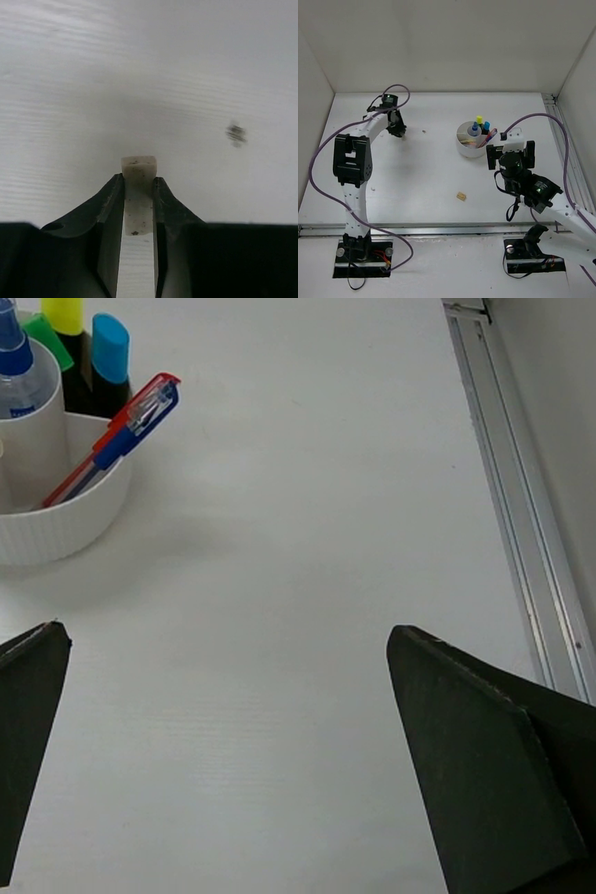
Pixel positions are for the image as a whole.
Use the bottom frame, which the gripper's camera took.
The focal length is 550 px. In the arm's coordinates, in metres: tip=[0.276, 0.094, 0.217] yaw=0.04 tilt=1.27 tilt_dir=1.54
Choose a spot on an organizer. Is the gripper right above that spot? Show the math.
Organizer: at (22, 528)
Going straight down, the gripper lands at: (160, 727)
Offset right in the image ≈ -0.086 m
Offset up in the image ≈ 0.096 m
Image right, in the arm's axes = (cos(yaw), sin(yaw)) = (cos(0.04), sin(0.04)) = (0.999, 0.040)
Image up, in the arm's axes = (-sin(yaw), cos(yaw)) = (-0.040, 0.999)
Move = offset right × image right + offset up × image up = -0.086 × (0.999, 0.040) + 0.096 × (-0.040, 0.999) = (-0.090, 0.092) m
Target = tip + move = (0.276, 0.094) + (-0.090, 0.092) = (0.186, 0.186) m
Length of the move = √((-0.090)² + 0.092²) = 0.129 m
Lined up (within 0.02 m)? 0.129 ≥ 0.02, so no
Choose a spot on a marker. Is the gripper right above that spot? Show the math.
Marker: at (64, 304)
Going straight down, the gripper lands at: (160, 727)
Offset right in the image ≈ -0.075 m
Offset up in the image ≈ 0.223 m
Image right, in the arm's axes = (cos(yaw), sin(yaw)) = (cos(0.04), sin(0.04)) = (0.999, 0.040)
Image up, in the arm's axes = (-sin(yaw), cos(yaw)) = (-0.040, 0.999)
Move = offset right × image right + offset up × image up = -0.075 × (0.999, 0.040) + 0.223 × (-0.040, 0.999) = (-0.084, 0.220) m
Target = tip + move = (0.276, 0.094) + (-0.084, 0.220) = (0.192, 0.314) m
Length of the move = √((-0.084)² + 0.220²) = 0.235 m
Lined up (within 0.02 m)? 0.235 ≥ 0.02, so no
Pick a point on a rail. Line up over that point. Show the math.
Rail: at (512, 523)
Going straight down, the gripper lands at: (160, 727)
Offset right in the image ≈ 0.307 m
Offset up in the image ≈ 0.182 m
Image right, in the arm's axes = (cos(yaw), sin(yaw)) = (cos(0.04), sin(0.04)) = (0.999, 0.040)
Image up, in the arm's axes = (-sin(yaw), cos(yaw)) = (-0.040, 0.999)
Move = offset right × image right + offset up × image up = 0.307 × (0.999, 0.040) + 0.182 × (-0.040, 0.999) = (0.299, 0.194) m
Target = tip + move = (0.276, 0.094) + (0.299, 0.194) = (0.575, 0.288) m
Length of the move = √(0.299² + 0.194²) = 0.356 m
Lined up to begin with (within 0.02 m)? 0.356 ≥ 0.02, so no
